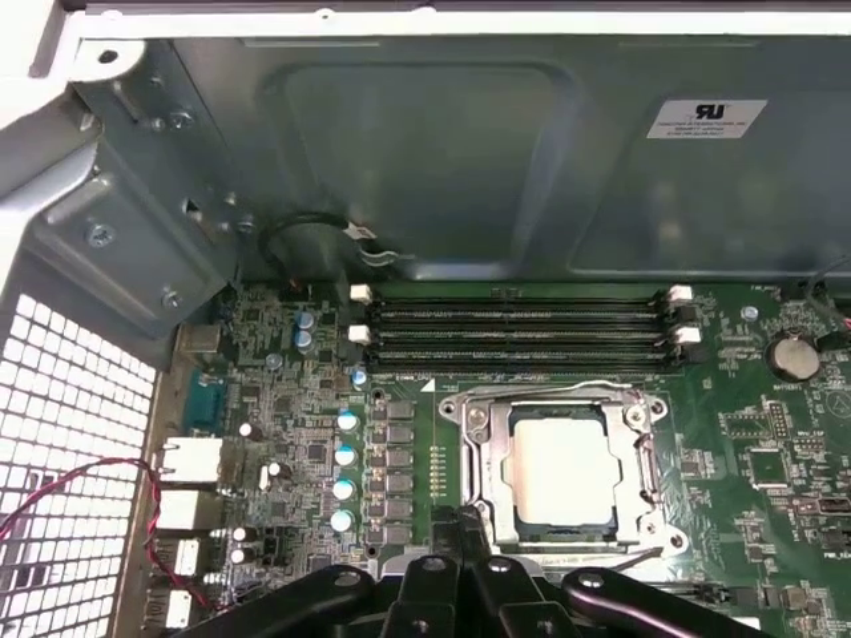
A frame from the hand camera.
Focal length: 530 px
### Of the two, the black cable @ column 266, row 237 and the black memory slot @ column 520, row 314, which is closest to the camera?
The black cable.

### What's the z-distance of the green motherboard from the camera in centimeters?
22.2 cm.

